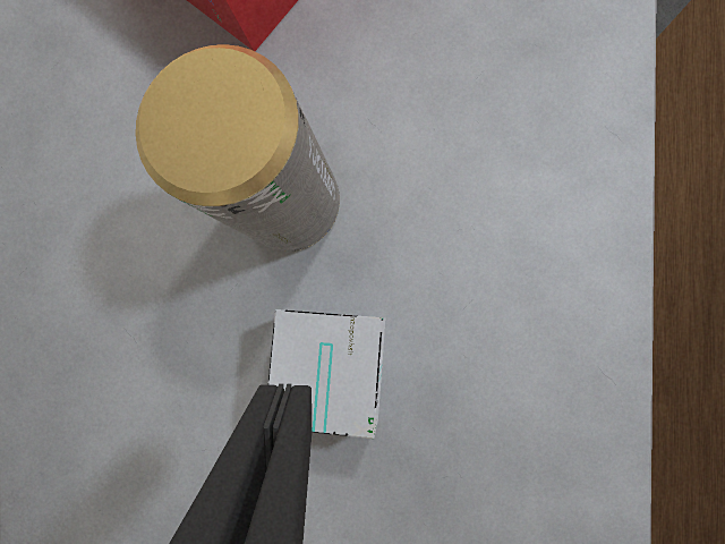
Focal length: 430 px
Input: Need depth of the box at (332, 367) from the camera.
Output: approximately 231 millimetres
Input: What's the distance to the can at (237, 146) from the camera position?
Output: approximately 164 millimetres
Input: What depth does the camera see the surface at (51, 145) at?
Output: approximately 308 millimetres
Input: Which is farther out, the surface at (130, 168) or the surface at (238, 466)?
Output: the surface at (130, 168)
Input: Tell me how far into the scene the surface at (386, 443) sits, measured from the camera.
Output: approximately 265 millimetres
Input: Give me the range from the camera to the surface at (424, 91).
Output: approximately 287 millimetres
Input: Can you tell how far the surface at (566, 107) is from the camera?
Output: approximately 278 millimetres
